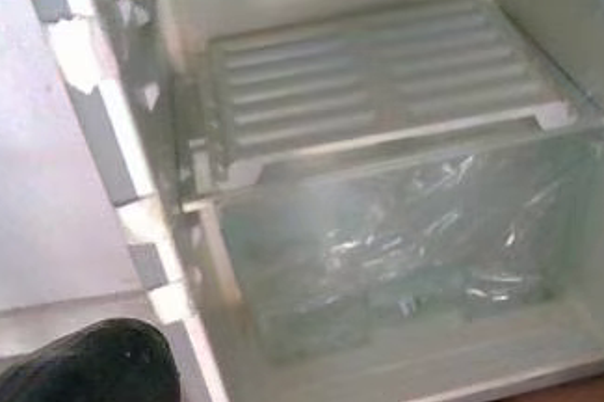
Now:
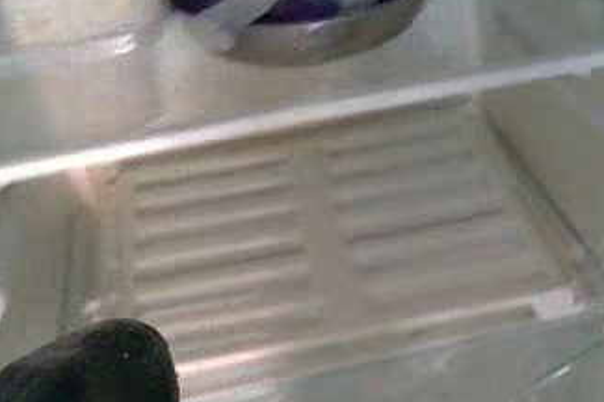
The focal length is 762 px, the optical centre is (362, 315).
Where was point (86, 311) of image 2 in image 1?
[196, 131]
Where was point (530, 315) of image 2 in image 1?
[534, 124]
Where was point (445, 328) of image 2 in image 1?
[469, 134]
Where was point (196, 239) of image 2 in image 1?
[275, 84]
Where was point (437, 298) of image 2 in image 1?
[463, 112]
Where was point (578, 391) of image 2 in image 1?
[573, 205]
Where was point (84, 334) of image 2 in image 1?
on the gripper
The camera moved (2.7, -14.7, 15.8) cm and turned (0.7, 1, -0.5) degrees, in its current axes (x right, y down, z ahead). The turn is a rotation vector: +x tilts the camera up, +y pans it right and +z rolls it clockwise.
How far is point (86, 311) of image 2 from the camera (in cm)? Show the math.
In image 1: (196, 131)
Lens distortion: small
Without the rotation = (196, 131) rotated by (-0.7, -1, 0.5) degrees = (184, 139)
Shift in y = 139 - 311 = -172 px
Pixels from centre = 139 - 315 = -176 px
Depth = (focal length * move down - pixels from centre * move ahead) / shift = (762 * (-14.7) - (-176) * 15.8) / (-172) = (-11201.4 - (-2780.8)) / (-172) = -8420.6 / (-172) = 49.0 cm
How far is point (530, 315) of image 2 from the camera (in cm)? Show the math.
In image 1: (534, 124)
Lens distortion: small
Without the rotation = (534, 124) rotated by (-0.7, -1, 0.5) degrees = (521, 136)
Shift in y = 136 - 315 = -179 px
Pixels from centre = 136 - 315 = -179 px
Depth = (focal length * move down - pixels from centre * move ahead) / shift = (762 * (-14.7) - (-179) * 15.8) / (-179) = (-11201.4 - (-2828.2)) / (-179) = -8373.2 / (-179) = 46.8 cm
